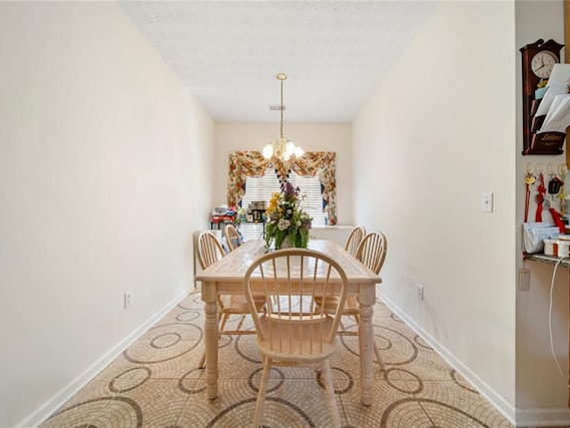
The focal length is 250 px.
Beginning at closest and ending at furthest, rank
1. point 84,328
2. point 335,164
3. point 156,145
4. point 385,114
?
point 84,328
point 156,145
point 385,114
point 335,164

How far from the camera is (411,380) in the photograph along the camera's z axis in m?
1.61

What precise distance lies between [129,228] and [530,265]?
260 centimetres

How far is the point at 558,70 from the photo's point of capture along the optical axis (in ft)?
3.89

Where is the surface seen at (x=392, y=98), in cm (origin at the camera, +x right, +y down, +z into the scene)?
(116, -126, 276)

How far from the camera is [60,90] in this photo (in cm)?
138

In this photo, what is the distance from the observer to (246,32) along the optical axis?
2.18 m

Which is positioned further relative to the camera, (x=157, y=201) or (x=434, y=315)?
(x=157, y=201)

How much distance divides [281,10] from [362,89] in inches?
65.7

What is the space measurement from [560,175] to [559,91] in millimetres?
402

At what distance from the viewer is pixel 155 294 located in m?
2.40

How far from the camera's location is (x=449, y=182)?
181 cm

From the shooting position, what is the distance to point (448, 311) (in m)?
1.81

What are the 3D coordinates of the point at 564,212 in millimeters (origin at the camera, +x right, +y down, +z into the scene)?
(1403, -6, 1299)

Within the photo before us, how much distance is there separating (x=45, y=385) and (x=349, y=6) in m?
3.11

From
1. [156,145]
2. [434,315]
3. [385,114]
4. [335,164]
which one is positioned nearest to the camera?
[434,315]

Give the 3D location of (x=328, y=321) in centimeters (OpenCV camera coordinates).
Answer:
(25, 63, 149)

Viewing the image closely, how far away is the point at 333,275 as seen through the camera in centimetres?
140

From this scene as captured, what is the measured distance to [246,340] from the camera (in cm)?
207

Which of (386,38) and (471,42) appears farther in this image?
(386,38)

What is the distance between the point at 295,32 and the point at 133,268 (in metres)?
2.44

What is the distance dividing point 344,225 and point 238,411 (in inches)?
140

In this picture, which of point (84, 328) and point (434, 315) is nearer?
point (84, 328)
